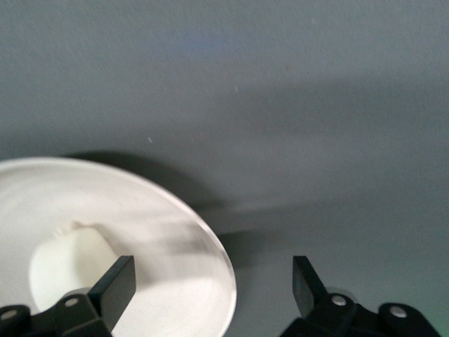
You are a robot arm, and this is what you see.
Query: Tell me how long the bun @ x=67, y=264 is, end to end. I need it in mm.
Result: about 60 millimetres
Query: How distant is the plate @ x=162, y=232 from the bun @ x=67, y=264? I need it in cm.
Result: about 6.6 centimetres
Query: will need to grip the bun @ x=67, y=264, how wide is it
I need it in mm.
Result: about 38 millimetres
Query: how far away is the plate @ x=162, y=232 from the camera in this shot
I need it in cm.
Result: about 18.4 centimetres
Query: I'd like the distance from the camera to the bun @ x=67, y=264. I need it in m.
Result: about 0.180 metres
